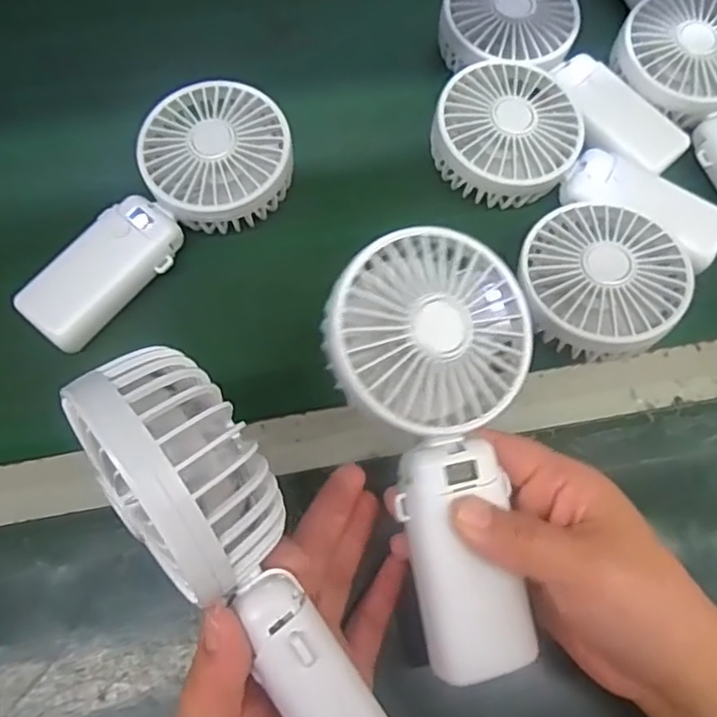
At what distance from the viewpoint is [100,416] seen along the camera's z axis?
0.643 feet

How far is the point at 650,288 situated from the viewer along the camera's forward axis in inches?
13.50

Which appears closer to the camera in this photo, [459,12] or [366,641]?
[366,641]

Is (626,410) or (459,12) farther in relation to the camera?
(459,12)

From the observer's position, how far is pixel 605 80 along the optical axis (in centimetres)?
40.9

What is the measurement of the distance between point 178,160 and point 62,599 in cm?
23.7

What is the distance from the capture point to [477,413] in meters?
0.28

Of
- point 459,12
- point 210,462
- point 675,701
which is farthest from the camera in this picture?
point 459,12

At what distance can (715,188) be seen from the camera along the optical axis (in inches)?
16.23

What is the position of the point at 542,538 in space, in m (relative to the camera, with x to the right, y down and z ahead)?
(0.070, 0.068, 0.255)

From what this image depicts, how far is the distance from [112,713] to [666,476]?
29.0 centimetres

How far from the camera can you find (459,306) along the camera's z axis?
10.88 inches

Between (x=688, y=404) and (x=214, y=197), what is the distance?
28.5 cm

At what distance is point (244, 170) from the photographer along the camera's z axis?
14.34 inches

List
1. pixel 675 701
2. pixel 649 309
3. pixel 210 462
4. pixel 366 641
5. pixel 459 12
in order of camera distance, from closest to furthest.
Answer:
pixel 210 462 → pixel 675 701 → pixel 366 641 → pixel 649 309 → pixel 459 12

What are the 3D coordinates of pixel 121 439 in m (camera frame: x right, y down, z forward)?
(-0.070, 0.024, 0.192)

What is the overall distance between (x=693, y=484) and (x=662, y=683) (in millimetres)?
120

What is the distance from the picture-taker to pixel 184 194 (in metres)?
0.36

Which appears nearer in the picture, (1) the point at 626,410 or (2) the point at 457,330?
(2) the point at 457,330

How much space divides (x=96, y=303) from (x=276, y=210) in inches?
4.70

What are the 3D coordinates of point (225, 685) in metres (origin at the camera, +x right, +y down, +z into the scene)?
(-0.044, 0.106, 0.217)

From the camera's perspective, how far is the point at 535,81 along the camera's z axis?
399mm

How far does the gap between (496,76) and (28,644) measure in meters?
0.40
